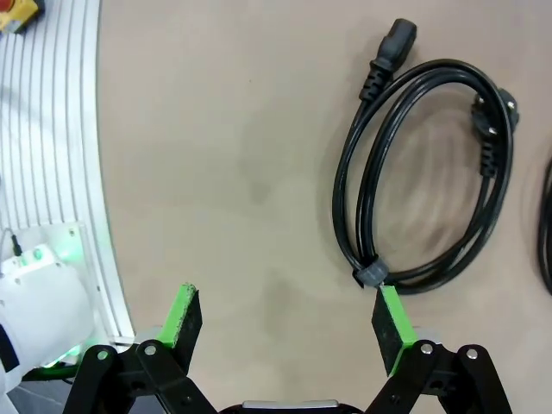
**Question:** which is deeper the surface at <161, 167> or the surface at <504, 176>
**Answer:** The surface at <161, 167>.

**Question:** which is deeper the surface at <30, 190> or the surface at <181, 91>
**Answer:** The surface at <30, 190>.

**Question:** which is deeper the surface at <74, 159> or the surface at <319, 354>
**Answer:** The surface at <74, 159>.

